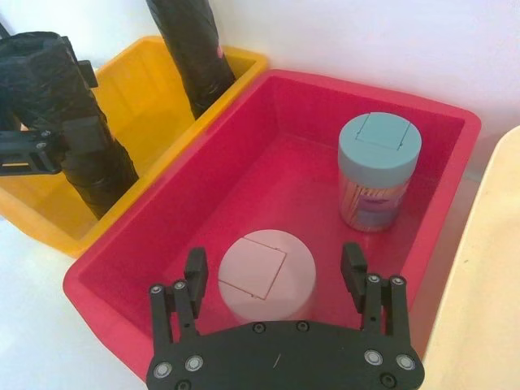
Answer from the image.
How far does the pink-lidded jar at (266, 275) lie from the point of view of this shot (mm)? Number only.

156

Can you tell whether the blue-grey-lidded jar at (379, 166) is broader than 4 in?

no

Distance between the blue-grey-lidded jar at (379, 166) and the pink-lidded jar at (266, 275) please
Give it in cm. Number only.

9.3

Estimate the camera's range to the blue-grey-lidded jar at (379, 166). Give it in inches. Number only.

7.4

